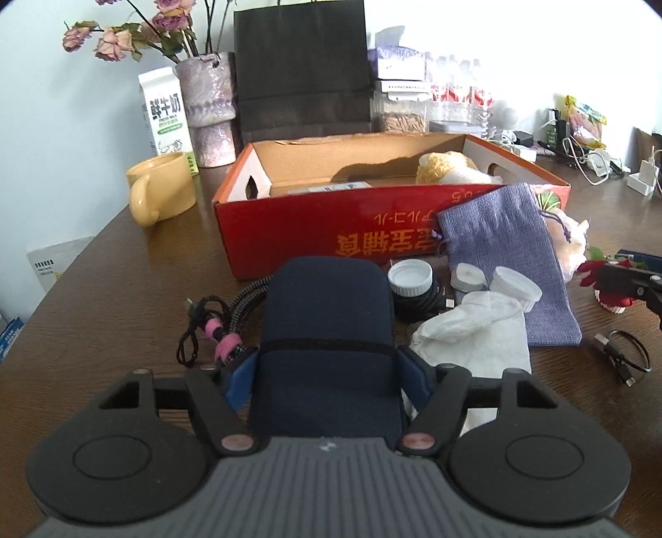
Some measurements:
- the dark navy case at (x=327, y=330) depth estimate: 5.8 in
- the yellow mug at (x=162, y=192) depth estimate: 14.2 in
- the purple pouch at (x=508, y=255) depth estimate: 8.7 in
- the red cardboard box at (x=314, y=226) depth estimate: 9.0 in
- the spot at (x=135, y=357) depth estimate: 7.5 in
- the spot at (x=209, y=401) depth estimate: 3.0 in
